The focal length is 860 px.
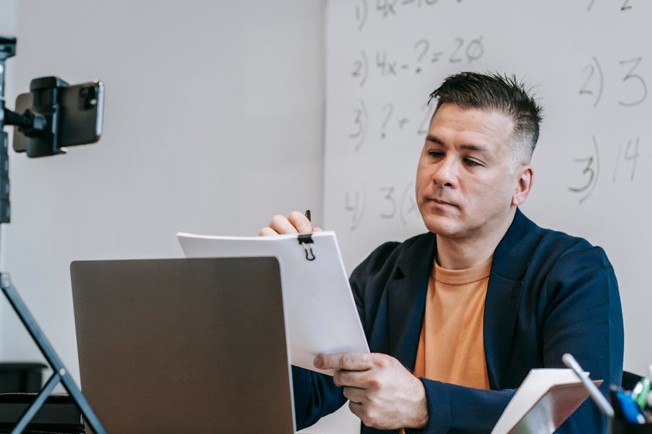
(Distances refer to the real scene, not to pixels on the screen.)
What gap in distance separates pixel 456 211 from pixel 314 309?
659 millimetres

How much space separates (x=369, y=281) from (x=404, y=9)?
94cm

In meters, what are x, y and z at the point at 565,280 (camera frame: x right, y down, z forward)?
(0.40, 0.11, 1.47)

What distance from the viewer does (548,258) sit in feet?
5.06

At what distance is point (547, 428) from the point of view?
1077mm

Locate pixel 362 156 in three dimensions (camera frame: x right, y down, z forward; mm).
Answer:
(101, -170, 2409)

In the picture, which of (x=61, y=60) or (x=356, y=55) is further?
(x=61, y=60)

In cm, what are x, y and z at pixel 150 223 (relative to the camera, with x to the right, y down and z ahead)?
(-59, 2, 287)

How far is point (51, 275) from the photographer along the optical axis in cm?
313

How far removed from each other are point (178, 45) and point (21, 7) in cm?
90

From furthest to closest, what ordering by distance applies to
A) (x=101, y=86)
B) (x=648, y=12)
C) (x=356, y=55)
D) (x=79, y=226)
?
(x=79, y=226)
(x=356, y=55)
(x=648, y=12)
(x=101, y=86)

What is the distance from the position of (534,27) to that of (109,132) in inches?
60.7

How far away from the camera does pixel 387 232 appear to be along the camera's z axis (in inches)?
92.6

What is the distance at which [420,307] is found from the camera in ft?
5.41

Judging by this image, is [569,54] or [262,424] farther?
[569,54]

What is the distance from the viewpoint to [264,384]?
35.5 inches

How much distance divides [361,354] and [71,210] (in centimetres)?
224

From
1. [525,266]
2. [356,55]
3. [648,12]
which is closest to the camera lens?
[525,266]

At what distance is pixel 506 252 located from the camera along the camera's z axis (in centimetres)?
159

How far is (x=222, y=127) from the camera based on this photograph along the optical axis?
272 cm

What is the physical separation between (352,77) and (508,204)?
0.89m

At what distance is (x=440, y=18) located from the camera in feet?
7.61

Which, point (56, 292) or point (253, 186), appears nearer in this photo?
point (253, 186)
